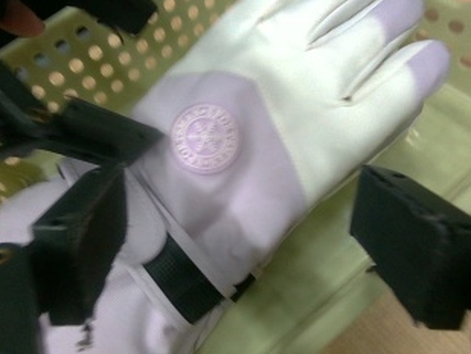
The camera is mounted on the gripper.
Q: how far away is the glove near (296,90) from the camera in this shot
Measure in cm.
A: Approx. 13.9 centimeters.
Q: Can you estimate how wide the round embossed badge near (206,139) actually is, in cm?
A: Approx. 2.7 centimeters.
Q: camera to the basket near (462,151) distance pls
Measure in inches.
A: Approx. 7.4 inches.
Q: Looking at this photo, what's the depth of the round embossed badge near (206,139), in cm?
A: Approx. 13.4 centimeters.
